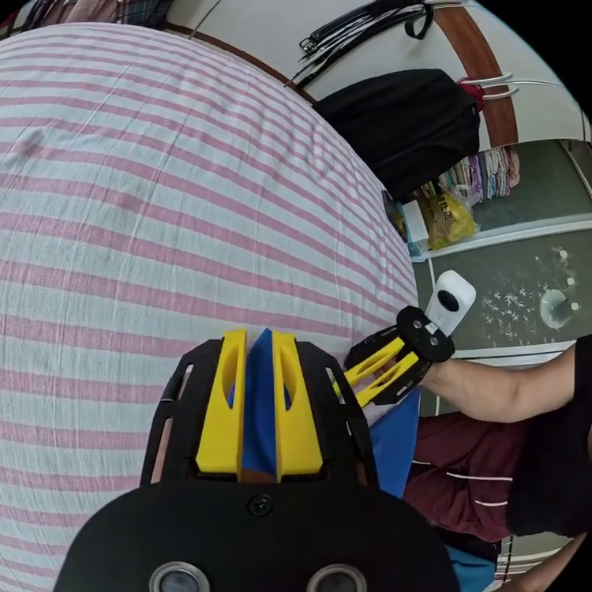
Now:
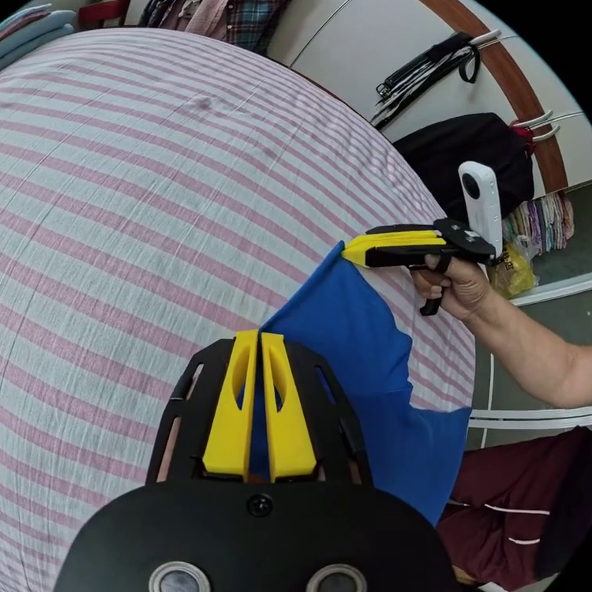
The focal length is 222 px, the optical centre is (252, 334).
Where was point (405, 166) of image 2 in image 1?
[336, 141]
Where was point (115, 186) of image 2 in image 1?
out of view
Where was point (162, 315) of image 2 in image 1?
[80, 502]
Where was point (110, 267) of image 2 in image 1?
[12, 477]
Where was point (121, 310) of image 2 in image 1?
[47, 509]
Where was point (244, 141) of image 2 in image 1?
[88, 199]
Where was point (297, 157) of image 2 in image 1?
[176, 189]
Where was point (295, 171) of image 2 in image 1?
[174, 220]
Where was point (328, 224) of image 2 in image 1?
[233, 293]
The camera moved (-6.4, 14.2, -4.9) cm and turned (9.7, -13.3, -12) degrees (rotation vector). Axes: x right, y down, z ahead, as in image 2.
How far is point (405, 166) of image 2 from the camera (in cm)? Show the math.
Match in image 1: (336, 141)
Lens distortion: too large to triangulate
Depth by eye: about 40.4 cm
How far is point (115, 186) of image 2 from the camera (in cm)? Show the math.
Match in image 1: out of view, so can't triangulate
Depth by eye: about 16.1 cm
